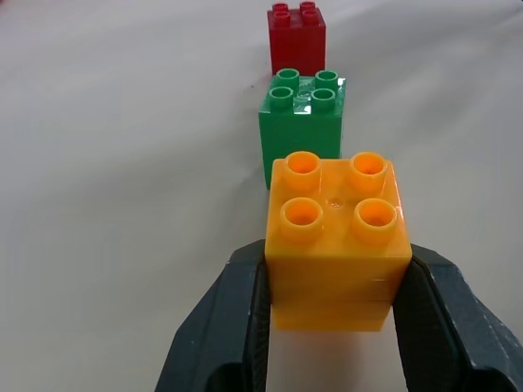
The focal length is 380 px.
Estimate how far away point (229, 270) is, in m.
0.078
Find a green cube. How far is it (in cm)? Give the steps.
Position in the image: (302, 108)
Endpoints: (259, 127), (341, 131)
Size in pixels = sqrt((341 - 259)^2 + (131 - 127)^2) = 82 px
True size ≈ 3.2 cm
Depth = focal length * true size / size in pixels = 380 * 3.2 / 82 = 14.8 cm
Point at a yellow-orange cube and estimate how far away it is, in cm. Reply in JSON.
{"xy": [338, 247], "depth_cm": 8.3}
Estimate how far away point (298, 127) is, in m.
0.146
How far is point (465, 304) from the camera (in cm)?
6.8
